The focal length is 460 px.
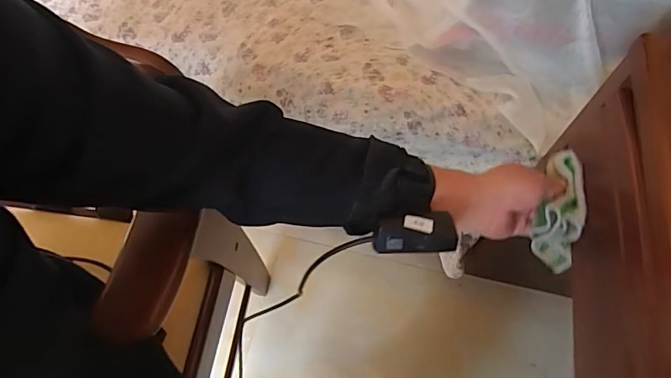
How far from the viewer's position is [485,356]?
39.19 inches

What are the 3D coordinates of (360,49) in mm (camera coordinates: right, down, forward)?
(40, -222, 714)

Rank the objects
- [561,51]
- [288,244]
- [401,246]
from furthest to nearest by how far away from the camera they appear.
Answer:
[288,244], [561,51], [401,246]

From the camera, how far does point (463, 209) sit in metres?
0.443

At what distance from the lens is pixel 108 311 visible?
406mm

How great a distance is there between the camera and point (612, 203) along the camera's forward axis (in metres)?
0.484

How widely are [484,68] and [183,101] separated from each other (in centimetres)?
50.2

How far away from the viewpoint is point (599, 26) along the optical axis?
56.9 centimetres

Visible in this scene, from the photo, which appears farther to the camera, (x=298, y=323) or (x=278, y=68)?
(x=298, y=323)

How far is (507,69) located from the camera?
66.9 centimetres

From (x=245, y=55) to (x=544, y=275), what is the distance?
791 millimetres

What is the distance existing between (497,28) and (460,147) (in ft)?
0.584

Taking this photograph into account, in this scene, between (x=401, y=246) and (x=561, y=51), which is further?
(x=561, y=51)

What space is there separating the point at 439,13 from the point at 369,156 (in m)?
0.373

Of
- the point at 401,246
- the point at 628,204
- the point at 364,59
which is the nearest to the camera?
the point at 401,246

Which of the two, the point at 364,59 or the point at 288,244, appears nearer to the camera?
the point at 364,59

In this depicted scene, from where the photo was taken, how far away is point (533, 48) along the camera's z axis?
2.081ft

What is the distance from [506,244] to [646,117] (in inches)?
25.46

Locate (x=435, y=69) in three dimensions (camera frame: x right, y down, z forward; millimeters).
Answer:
(152, -182, 685)

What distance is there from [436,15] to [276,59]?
258 millimetres

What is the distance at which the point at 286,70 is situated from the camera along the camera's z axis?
27.72 inches

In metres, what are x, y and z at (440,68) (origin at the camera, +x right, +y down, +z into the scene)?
(0.159, -0.184, 0.685)

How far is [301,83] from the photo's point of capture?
27.72 inches
